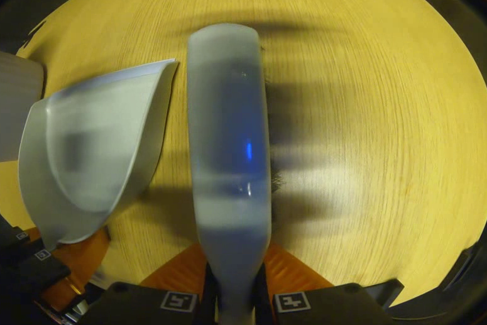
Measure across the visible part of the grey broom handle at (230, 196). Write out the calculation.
Physical size ≈ 3.4 cm
Endpoints: (193, 199), (271, 194)
Size in the image = sqrt((271 - 193)^2 + (199 - 194)^2) = 78 px
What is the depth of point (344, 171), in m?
0.118
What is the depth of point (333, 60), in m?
0.112
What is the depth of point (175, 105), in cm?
13.6
